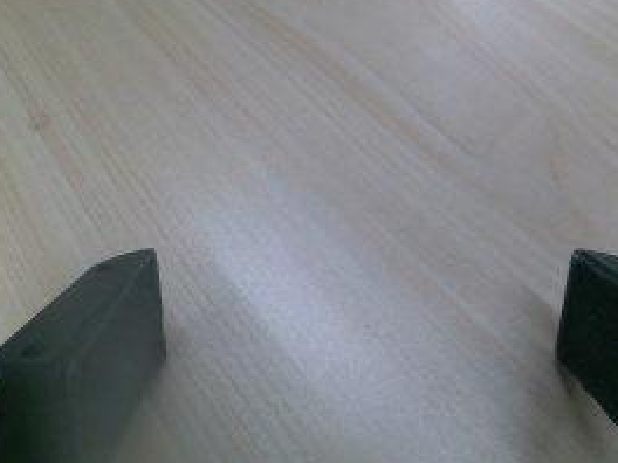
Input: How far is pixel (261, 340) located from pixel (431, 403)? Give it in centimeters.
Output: About 4cm
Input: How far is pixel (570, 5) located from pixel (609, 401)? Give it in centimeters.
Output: About 13cm
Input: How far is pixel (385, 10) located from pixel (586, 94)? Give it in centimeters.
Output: About 6cm
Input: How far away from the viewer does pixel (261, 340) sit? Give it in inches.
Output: About 4in
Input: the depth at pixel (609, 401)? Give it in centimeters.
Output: About 7cm
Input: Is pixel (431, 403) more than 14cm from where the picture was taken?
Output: No
